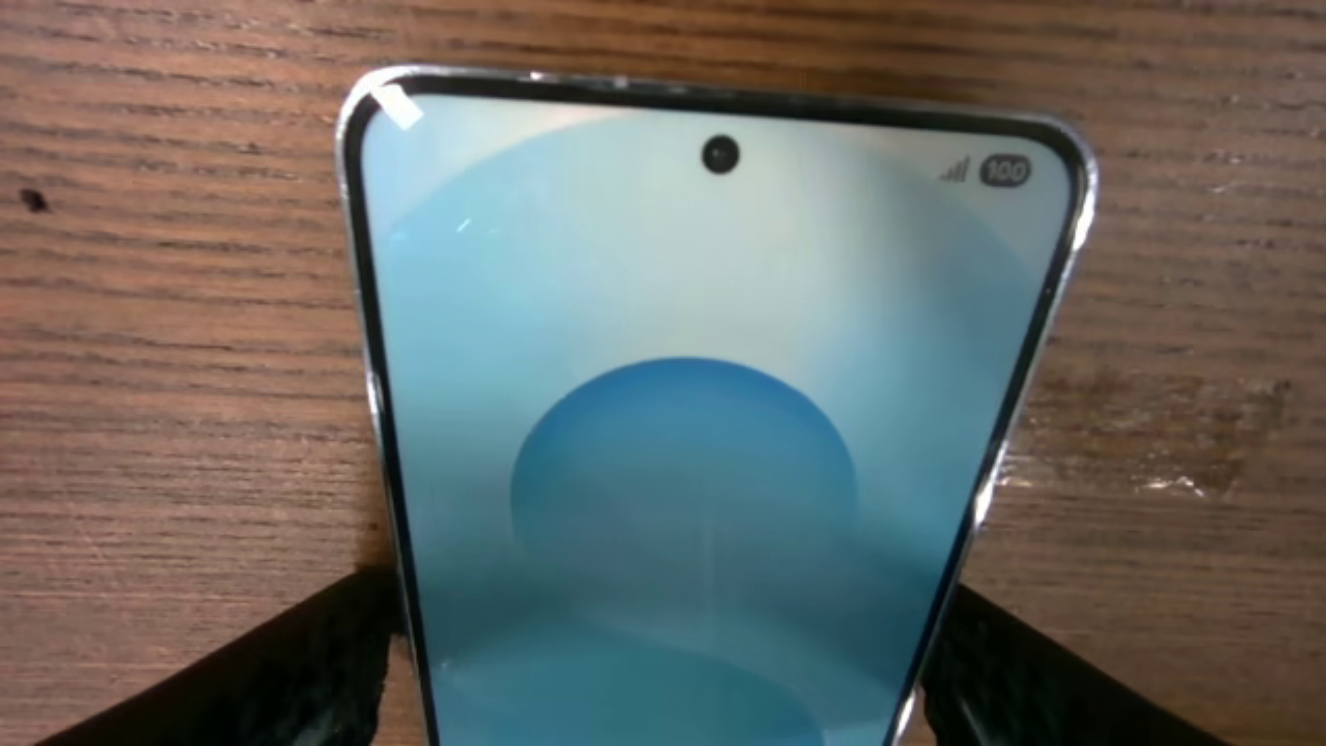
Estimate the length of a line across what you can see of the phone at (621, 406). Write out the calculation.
Physical span ~ 7.0 cm
Edge pixels: (373, 406), (1016, 406)
Span in pixels = 1016 - 373 = 643 px
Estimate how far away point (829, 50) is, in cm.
6.5
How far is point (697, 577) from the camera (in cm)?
8.2
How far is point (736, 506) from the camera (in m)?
0.078
